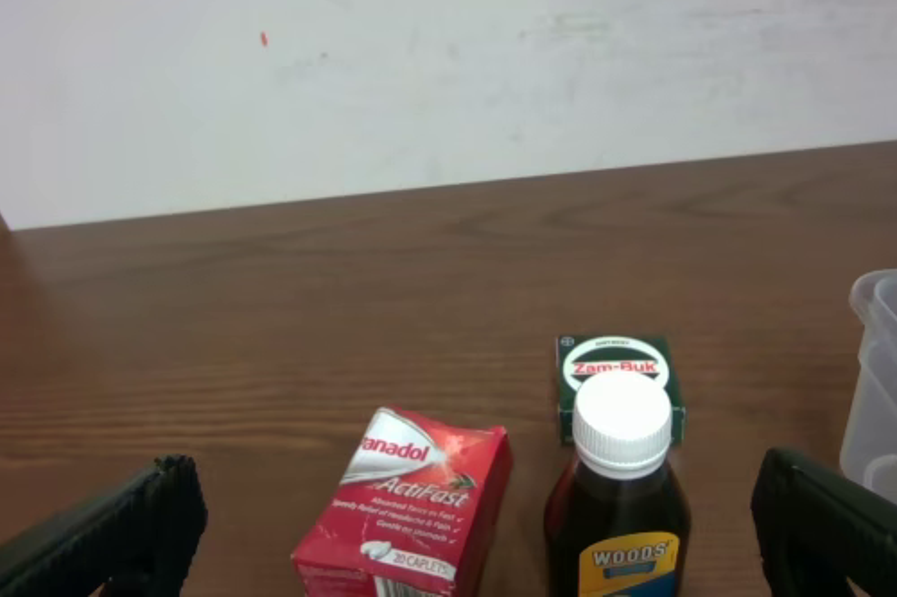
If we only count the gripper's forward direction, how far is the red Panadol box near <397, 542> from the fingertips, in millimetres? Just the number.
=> 92
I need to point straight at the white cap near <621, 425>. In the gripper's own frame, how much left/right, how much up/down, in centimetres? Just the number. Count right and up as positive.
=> (+4.8, -4.5)
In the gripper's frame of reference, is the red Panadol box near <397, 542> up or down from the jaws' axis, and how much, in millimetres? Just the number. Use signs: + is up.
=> -128
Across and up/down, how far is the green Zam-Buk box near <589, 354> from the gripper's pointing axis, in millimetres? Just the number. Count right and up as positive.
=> (+71, -112)
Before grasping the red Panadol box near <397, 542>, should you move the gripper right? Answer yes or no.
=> No
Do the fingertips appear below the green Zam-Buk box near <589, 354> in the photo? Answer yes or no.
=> Yes
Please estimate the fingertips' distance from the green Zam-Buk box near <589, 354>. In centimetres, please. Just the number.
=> 24.5
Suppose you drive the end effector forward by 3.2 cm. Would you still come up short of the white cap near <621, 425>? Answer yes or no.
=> Yes
